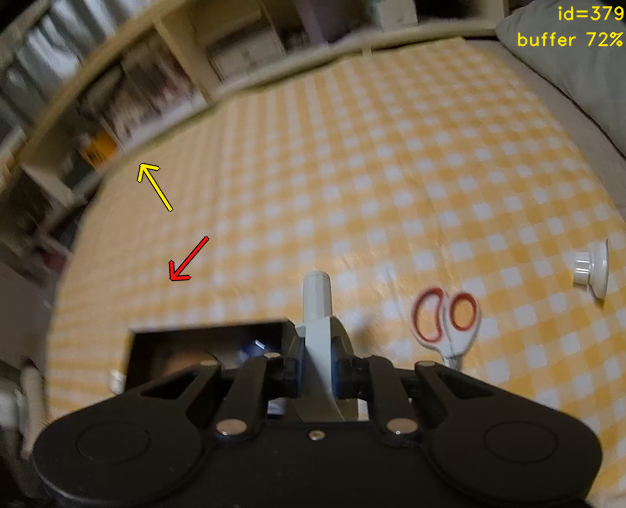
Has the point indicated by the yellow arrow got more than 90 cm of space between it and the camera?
No.

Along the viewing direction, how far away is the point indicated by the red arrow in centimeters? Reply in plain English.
The camera is separated from the point indicated by the red arrow by 37 cm.

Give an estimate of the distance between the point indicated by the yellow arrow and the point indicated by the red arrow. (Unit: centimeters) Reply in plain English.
Measured point to point, the point indicated by the yellow arrow and the point indicated by the red arrow are 38 cm apart.

